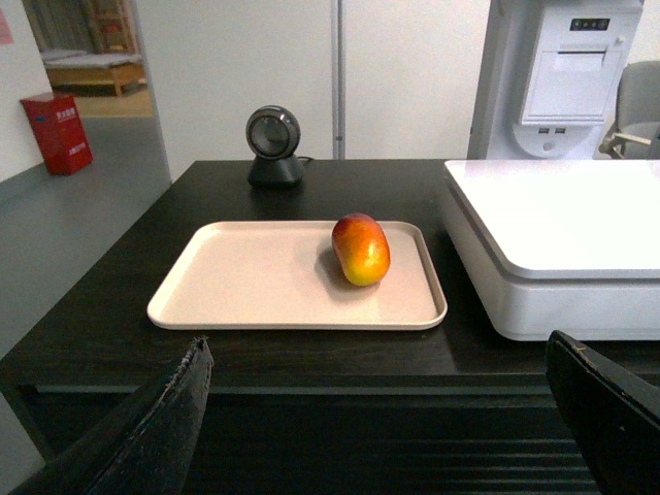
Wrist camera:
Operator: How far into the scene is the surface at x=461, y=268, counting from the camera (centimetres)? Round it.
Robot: 50 centimetres
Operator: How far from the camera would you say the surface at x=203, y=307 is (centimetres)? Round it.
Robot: 44 centimetres
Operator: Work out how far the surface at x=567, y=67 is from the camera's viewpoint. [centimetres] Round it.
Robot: 55 centimetres
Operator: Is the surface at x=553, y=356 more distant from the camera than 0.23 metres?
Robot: no
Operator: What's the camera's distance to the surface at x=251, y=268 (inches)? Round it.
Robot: 20 inches
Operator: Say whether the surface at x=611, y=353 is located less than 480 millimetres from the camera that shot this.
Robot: yes
